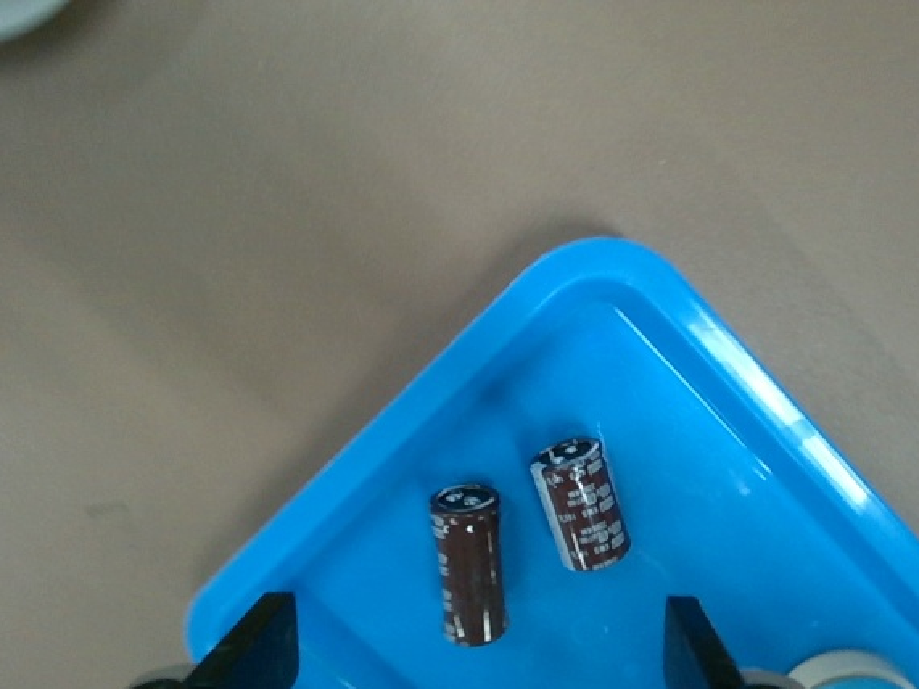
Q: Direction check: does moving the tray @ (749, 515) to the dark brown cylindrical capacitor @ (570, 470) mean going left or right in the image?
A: left
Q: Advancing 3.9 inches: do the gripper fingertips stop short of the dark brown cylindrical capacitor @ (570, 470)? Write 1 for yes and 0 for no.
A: 0
